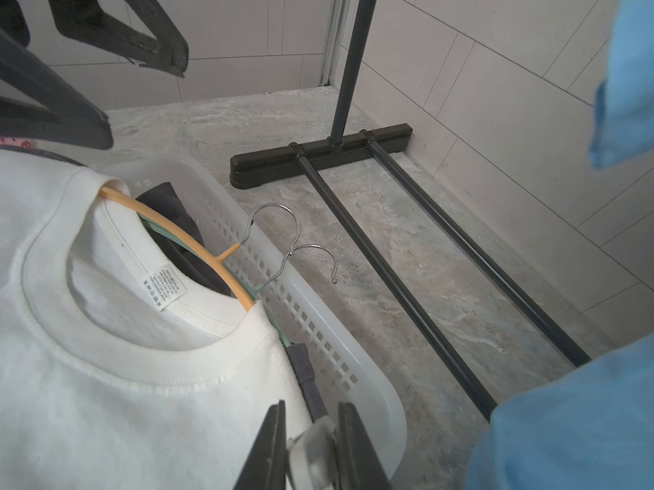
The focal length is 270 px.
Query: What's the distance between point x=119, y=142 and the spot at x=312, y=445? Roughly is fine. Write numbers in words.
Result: Five hundred seventy millimetres
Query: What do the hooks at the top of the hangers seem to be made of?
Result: Shiny metal
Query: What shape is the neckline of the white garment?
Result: The neckline is round.
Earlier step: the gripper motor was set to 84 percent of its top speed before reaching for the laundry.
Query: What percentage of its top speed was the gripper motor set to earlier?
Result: It was set to 84 percent of its top speed.
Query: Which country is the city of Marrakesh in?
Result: Marrakesh is in Morocco.
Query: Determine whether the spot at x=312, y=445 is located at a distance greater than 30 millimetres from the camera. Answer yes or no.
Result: Yes
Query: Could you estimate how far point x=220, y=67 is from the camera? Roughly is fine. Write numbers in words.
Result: Six hundred twenty millimetres
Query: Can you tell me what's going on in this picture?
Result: A white shirt on a hanger lies over a pale plastic basket beside the base of a dark rack, with blue fabric at the right edge.
